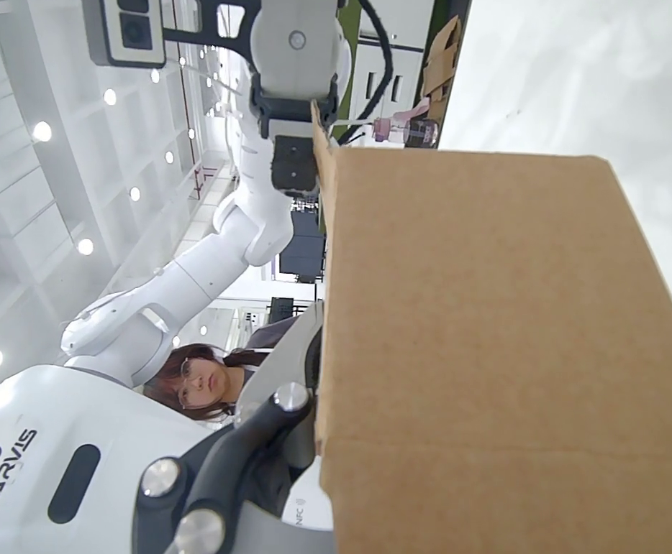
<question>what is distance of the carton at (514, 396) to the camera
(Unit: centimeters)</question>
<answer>5.9 cm, roughly.</answer>
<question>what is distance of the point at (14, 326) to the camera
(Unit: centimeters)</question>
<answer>379.2 cm, roughly.</answer>
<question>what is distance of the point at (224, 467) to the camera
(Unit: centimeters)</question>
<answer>6.5 cm, roughly.</answer>
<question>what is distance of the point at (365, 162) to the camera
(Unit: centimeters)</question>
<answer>9.5 cm, roughly.</answer>
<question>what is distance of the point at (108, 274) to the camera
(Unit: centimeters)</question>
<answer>515.4 cm, roughly.</answer>
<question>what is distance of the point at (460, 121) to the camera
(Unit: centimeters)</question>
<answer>55.1 cm, roughly.</answer>
